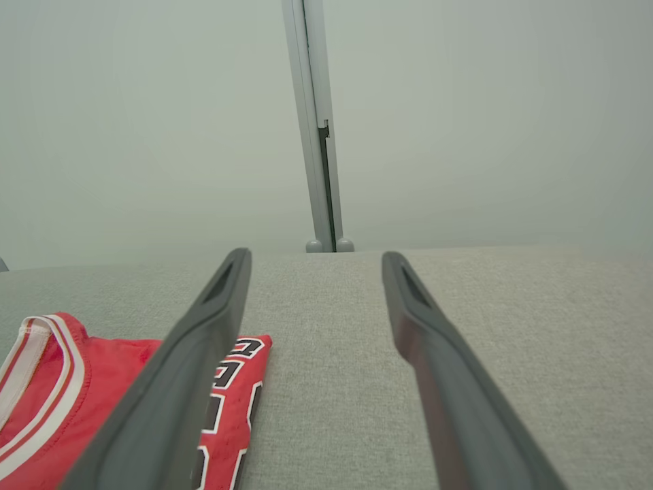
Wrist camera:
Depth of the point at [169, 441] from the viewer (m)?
Maybe 0.056m.
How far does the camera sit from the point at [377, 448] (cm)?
Estimated at 20.8cm.
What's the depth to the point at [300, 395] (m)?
Looks like 0.245m.
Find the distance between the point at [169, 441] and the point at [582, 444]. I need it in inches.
The distance is about 9.8in.
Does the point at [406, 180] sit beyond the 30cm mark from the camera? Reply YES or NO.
YES.
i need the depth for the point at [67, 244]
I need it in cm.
It's about 86.4cm away.
